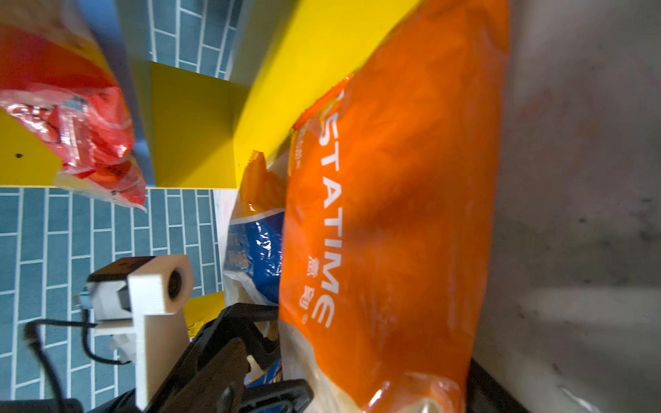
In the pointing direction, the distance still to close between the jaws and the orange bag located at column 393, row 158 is 2.5 cm.
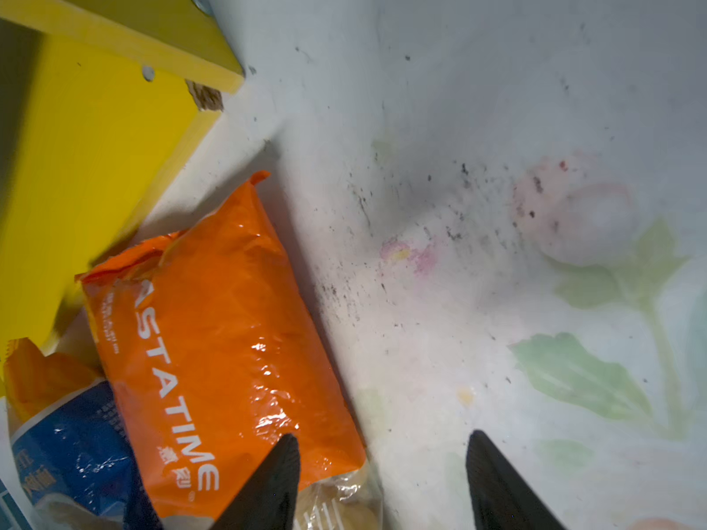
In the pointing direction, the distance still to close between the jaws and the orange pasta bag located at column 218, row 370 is 4.3 cm.
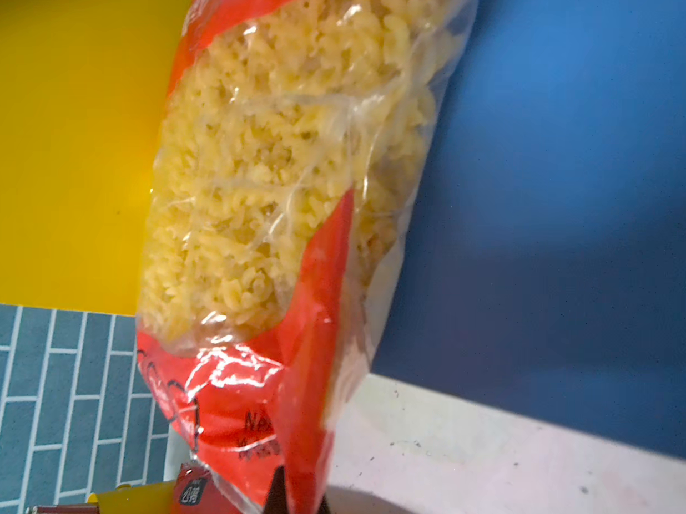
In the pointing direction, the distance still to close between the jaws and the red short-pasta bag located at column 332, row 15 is 6.5 cm.
